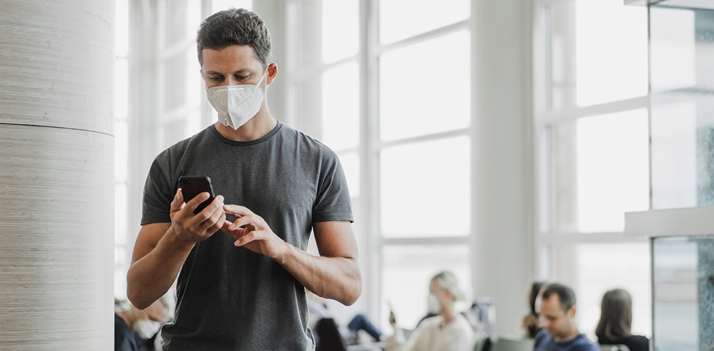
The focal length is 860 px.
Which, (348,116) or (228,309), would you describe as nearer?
(228,309)

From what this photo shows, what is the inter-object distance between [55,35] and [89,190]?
0.37 metres

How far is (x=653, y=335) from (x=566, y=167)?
11.0 ft

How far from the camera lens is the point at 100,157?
6.85 ft

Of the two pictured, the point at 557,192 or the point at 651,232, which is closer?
the point at 651,232

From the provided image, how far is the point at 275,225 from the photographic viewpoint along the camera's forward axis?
5.97ft

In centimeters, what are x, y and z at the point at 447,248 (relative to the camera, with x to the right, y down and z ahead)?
(85, 68, 802)

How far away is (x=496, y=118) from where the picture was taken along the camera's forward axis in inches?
270

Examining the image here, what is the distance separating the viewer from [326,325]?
6445 millimetres

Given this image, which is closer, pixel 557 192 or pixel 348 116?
pixel 557 192

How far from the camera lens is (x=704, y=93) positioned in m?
3.29

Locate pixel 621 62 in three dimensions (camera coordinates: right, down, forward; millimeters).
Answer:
(1925, -826, 6238)

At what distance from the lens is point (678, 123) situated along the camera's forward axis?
339cm

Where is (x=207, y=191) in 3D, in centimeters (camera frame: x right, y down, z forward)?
(-29, 3, 165)

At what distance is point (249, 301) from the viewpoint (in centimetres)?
177

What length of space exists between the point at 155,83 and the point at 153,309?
8.44m

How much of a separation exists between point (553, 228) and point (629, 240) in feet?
2.69

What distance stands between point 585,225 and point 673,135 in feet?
10.5

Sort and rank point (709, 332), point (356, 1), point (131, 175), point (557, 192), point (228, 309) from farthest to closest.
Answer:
point (131, 175) > point (356, 1) > point (557, 192) > point (709, 332) > point (228, 309)

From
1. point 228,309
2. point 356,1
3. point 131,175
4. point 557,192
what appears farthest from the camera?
point 131,175

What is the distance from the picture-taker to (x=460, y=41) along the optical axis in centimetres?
793

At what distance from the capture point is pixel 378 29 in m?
9.16

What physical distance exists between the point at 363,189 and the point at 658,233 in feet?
19.0
